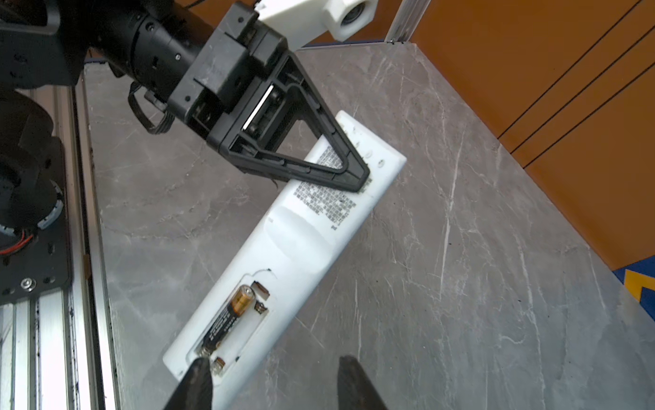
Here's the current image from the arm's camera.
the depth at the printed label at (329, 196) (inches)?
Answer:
7
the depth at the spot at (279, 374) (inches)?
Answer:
13
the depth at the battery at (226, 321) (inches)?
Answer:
7
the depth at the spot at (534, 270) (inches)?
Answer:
21
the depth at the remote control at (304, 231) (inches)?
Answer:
7
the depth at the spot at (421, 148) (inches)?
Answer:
23
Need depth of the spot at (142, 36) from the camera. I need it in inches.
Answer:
7
